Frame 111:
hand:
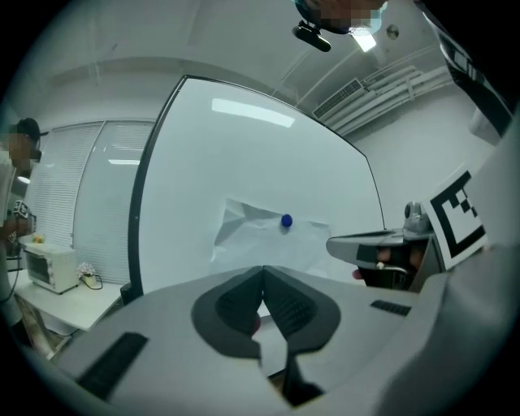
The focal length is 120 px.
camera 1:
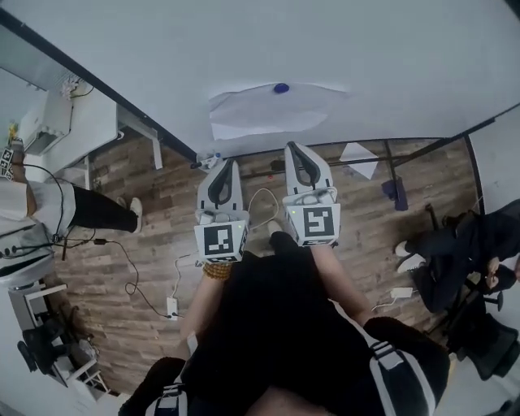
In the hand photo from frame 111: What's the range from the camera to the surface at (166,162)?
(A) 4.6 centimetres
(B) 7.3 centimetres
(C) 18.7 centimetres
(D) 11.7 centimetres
(C)

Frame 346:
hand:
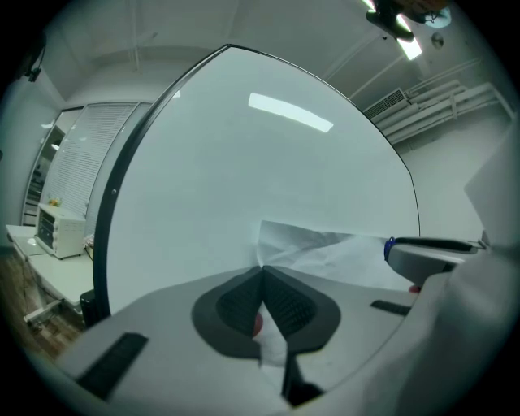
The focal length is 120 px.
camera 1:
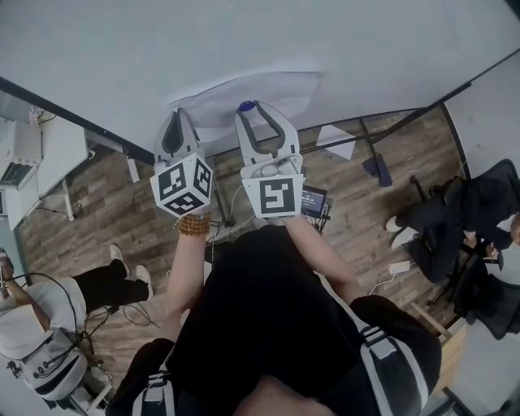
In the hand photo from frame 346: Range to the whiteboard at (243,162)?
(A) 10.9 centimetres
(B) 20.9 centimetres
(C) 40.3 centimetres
(A)

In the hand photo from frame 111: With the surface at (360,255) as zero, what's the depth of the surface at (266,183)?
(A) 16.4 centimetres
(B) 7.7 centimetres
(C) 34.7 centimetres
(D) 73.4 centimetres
(A)

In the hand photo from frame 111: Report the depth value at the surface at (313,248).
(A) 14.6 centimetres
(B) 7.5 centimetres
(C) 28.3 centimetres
(C)

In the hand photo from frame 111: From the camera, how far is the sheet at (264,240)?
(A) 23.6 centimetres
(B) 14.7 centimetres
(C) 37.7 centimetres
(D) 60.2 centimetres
(A)

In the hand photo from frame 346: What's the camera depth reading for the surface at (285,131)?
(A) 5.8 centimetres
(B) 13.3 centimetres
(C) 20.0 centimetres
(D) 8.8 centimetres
(B)

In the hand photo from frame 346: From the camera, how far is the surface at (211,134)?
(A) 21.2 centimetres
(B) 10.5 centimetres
(B)

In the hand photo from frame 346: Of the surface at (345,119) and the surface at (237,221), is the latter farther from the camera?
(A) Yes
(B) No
(B)

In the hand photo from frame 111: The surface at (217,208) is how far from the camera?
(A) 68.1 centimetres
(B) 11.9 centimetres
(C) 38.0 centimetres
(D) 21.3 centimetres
(D)

